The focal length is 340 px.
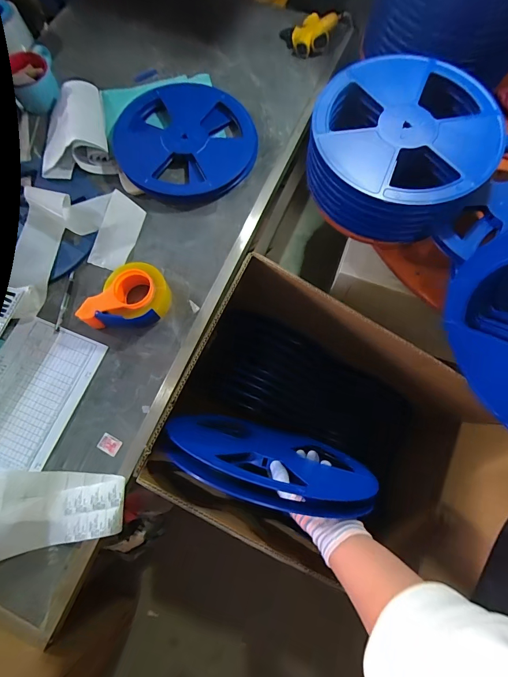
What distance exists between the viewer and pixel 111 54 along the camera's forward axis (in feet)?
3.178

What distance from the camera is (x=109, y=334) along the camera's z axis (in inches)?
27.84

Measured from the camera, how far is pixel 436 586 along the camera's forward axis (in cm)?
29.4

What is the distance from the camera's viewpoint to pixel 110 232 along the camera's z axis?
2.498ft

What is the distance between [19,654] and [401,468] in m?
0.725

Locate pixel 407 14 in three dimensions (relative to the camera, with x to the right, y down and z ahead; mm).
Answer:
(289, -612, 645)

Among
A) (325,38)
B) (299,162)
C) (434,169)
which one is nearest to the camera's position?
(434,169)

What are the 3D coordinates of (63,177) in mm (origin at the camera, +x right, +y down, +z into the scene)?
(-448, -379, 803)

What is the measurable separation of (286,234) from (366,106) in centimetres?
70.2

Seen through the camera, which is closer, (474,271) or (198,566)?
(474,271)

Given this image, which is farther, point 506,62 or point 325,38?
point 325,38

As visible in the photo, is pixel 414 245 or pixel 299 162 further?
pixel 299 162

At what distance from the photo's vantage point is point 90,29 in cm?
95.4

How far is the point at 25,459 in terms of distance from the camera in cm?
63.5

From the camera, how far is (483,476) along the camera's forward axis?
623mm

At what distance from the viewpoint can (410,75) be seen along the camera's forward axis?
0.647 meters

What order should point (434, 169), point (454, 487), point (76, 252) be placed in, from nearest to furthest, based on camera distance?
point (434, 169), point (454, 487), point (76, 252)

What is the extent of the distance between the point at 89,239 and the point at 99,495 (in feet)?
1.731

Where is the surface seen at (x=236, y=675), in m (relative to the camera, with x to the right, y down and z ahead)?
(-0.051, 0.981, 0.995)

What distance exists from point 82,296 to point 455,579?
34.13 inches

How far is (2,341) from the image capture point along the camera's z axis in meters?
0.713

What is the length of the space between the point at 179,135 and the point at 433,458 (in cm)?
91.6

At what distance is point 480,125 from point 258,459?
66.8 centimetres
